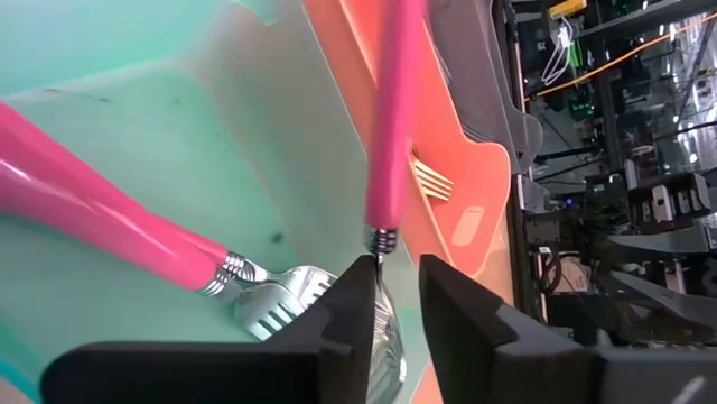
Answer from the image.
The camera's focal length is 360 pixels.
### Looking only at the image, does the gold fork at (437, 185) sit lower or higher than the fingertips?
Higher.

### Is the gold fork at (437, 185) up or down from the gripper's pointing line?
Down.

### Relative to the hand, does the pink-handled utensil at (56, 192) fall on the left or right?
Left.

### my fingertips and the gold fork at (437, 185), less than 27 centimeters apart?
Yes.

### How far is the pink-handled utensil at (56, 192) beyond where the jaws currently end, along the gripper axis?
~13 millimeters.

